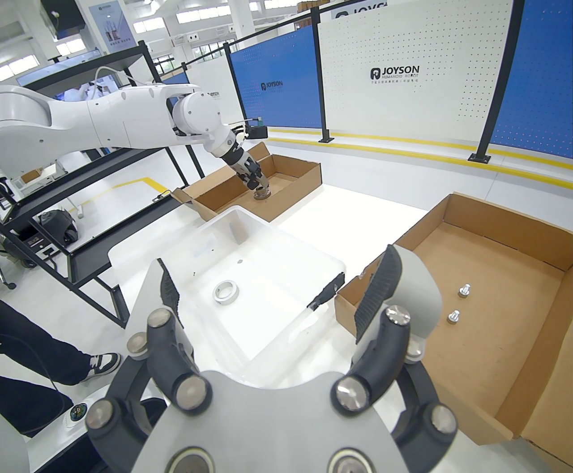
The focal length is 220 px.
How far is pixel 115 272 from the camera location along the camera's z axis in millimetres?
561

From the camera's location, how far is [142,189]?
285.6cm

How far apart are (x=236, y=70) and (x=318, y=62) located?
1.41 meters

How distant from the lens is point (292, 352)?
0.31 metres

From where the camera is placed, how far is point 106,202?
9.099ft

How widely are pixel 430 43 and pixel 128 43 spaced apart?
4.57m

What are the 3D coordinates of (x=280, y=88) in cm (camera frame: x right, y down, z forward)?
(4.0, -180.0, 251.6)

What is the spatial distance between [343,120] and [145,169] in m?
3.17

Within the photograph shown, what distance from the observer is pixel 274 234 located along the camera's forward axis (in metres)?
0.41

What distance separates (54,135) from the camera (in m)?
0.33

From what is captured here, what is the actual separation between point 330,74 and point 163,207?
1993 mm

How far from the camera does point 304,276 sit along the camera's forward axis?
40.8cm

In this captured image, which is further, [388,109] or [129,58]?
[388,109]

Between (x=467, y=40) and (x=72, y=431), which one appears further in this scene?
(x=467, y=40)

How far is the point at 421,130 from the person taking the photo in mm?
1768

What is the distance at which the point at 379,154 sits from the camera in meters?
2.07

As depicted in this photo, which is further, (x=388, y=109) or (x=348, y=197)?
(x=388, y=109)

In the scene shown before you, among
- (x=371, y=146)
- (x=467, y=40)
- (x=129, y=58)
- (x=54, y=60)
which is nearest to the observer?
(x=129, y=58)

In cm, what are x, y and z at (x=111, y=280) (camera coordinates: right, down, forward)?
(-109.8, 27.6, 141.7)

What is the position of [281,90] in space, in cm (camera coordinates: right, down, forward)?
(4.5, -178.8, 252.2)

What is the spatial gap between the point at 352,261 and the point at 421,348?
35.1cm

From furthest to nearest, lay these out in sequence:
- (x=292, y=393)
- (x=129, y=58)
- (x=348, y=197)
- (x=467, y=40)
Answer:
(x=467, y=40)
(x=129, y=58)
(x=348, y=197)
(x=292, y=393)

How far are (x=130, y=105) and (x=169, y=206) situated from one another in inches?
34.96
